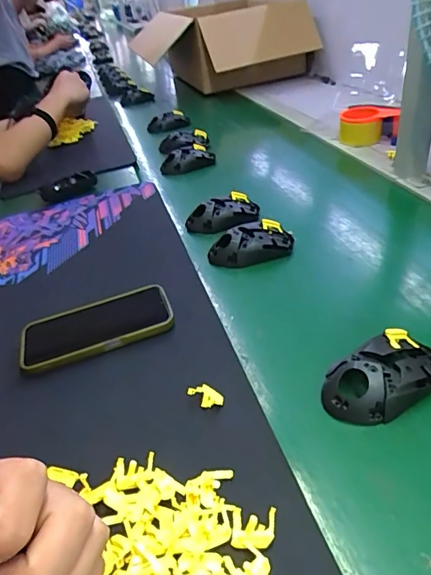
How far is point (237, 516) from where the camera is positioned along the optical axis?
0.304m

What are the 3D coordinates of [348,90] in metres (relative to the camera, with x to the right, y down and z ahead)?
(0.363, -0.537, 1.179)

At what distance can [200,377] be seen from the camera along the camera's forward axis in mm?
410

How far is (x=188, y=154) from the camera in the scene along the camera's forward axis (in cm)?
86.0

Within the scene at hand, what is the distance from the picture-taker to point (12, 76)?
1.793m

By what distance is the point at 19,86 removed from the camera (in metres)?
1.817

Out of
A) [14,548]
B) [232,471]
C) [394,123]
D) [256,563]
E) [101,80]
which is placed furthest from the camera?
[101,80]

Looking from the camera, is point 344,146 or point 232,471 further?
point 344,146

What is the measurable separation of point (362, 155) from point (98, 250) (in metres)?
0.526

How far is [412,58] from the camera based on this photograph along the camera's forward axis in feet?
1.872

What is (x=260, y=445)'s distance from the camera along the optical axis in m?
0.346

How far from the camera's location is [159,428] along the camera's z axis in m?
0.374

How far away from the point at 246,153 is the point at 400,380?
866 mm

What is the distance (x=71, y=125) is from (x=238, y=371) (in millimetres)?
1014

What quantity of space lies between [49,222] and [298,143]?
0.553 m

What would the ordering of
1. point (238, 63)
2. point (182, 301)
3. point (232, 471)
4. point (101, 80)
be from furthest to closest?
point (101, 80), point (238, 63), point (182, 301), point (232, 471)

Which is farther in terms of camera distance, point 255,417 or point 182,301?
point 182,301

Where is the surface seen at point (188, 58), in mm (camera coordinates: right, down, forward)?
(-87, -721, 1364)

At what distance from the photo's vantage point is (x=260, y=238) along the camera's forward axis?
0.574m

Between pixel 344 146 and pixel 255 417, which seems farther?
pixel 344 146

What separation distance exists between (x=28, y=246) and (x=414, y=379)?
0.585 metres

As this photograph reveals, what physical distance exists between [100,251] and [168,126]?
54.3 cm

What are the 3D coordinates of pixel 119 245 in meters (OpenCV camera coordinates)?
(-0.142, -0.062, 0.643)
